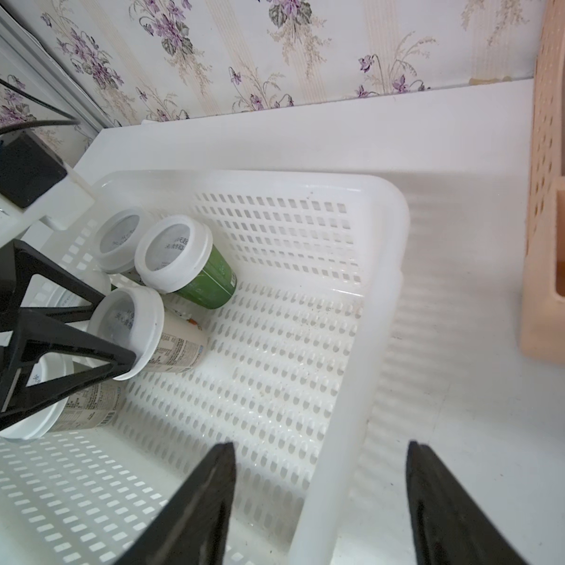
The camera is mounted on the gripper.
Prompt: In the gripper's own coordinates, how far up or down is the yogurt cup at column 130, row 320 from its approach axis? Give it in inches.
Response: 2.3in down

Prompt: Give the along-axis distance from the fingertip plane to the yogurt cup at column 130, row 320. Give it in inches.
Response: 6.3in

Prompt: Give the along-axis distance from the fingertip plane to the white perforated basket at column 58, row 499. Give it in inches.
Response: 2.6in

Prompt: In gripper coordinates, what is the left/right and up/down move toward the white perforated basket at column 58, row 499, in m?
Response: 0.174m left, 0.132m down

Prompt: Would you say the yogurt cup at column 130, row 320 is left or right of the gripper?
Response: left

